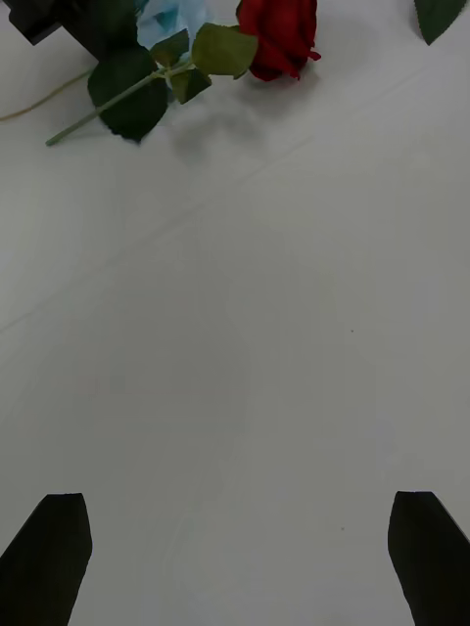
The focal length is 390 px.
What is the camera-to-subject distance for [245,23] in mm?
295

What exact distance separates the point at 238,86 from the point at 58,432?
35.7cm

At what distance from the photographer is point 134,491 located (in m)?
0.294

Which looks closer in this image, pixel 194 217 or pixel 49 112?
pixel 194 217

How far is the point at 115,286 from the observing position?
35.1 cm

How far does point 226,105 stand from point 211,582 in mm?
392

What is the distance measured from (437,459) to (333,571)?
94mm

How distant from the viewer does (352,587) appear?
0.230 m

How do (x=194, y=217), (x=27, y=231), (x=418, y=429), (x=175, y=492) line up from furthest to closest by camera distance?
(x=27, y=231), (x=194, y=217), (x=175, y=492), (x=418, y=429)

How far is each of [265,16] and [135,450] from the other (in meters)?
0.349

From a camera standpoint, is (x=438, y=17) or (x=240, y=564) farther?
(x=438, y=17)

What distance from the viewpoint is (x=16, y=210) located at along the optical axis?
1.406ft

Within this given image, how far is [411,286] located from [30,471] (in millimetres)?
344

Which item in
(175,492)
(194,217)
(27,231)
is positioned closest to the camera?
(175,492)

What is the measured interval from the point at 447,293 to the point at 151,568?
0.282 metres

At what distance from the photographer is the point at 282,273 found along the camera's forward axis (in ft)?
0.973

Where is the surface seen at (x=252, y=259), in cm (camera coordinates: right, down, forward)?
(1.8, -4.4, 30.9)

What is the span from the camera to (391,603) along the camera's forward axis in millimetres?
221

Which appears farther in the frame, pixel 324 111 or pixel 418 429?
pixel 324 111

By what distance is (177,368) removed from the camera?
0.308 metres

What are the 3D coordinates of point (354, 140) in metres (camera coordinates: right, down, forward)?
(0.099, -0.138, 0.304)

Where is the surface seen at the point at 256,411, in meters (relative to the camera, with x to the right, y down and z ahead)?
(0.019, 0.070, 0.277)

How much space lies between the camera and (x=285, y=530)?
0.250m
